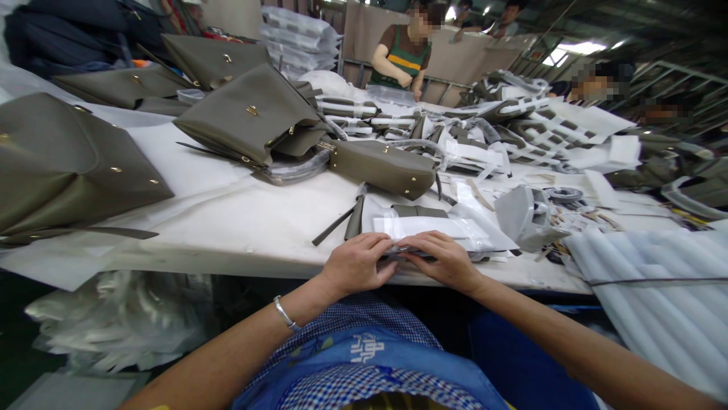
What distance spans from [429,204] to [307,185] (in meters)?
0.339

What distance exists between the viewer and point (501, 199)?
0.563 meters

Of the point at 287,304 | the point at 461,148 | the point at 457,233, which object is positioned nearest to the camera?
the point at 287,304

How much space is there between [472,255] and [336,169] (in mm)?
424

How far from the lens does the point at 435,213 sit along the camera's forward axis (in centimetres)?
40.3

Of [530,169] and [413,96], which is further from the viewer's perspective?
[413,96]

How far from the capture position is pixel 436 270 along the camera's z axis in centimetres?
27.5

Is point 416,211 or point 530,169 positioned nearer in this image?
point 416,211

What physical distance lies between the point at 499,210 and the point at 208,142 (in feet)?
2.524

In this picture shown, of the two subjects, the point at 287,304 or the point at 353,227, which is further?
the point at 353,227

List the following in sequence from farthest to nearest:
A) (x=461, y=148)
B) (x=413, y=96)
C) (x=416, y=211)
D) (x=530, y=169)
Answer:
(x=413, y=96) → (x=530, y=169) → (x=461, y=148) → (x=416, y=211)

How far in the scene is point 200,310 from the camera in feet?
2.080

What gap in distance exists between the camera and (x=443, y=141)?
58.8 centimetres

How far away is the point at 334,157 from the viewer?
0.482 m

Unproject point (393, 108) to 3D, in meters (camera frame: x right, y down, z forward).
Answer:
(0.217, -0.815, 1.123)

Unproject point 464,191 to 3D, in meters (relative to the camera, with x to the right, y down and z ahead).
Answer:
(0.324, -0.058, 0.544)

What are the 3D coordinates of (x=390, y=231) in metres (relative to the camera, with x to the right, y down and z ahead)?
(0.062, 0.068, 0.349)

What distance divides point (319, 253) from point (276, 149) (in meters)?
0.368

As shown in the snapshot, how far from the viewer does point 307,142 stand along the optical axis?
0.458 metres

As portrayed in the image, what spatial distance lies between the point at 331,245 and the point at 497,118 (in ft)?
2.991

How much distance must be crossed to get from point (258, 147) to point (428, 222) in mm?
417

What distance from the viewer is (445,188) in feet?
1.901

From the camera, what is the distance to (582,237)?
0.404 meters
